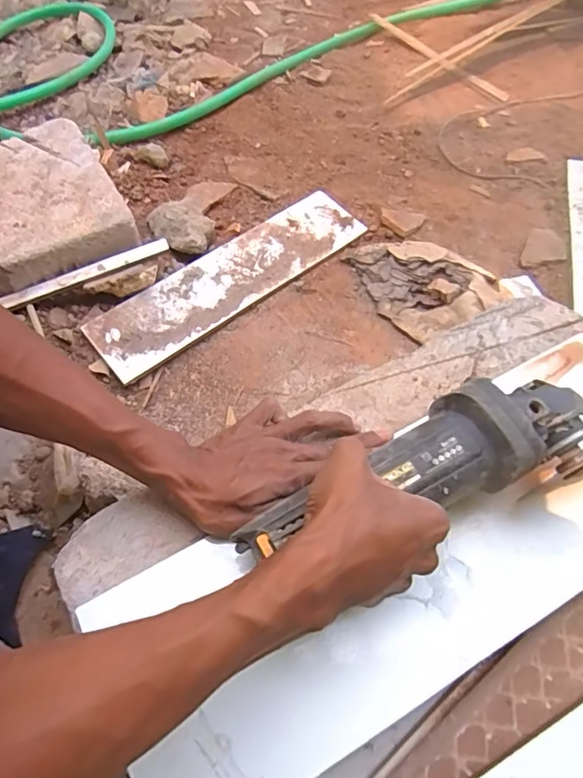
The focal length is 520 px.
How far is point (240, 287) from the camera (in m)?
0.670
